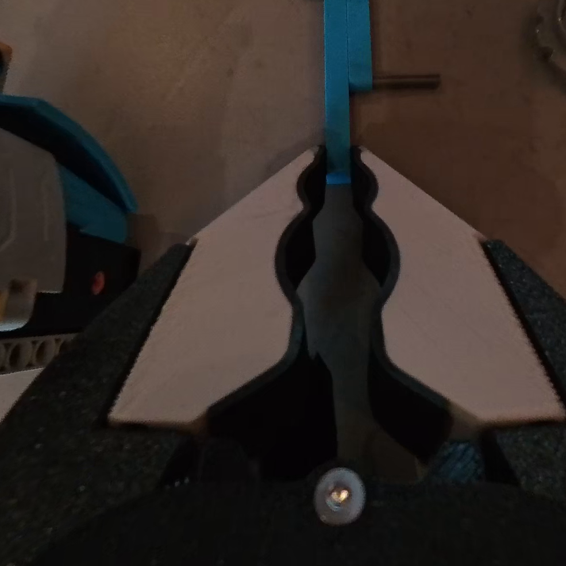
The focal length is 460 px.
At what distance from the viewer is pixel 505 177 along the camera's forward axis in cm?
13.9

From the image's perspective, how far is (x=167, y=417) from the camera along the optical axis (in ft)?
0.233

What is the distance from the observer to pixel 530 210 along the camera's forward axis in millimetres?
137

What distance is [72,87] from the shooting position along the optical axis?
0.168 m

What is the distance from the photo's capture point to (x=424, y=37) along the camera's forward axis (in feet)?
0.478

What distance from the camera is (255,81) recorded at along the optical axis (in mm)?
156

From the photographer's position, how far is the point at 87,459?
0.068 metres

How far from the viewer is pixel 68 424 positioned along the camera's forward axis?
7.2cm

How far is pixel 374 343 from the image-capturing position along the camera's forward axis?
7.6cm
